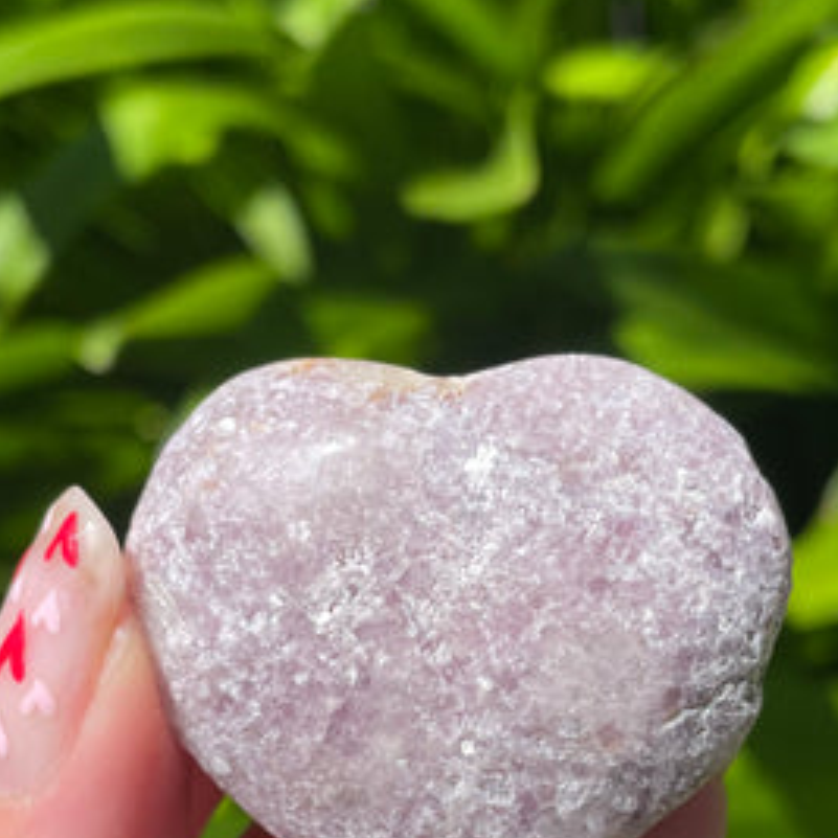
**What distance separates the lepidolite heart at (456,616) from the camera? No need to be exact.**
20 cm

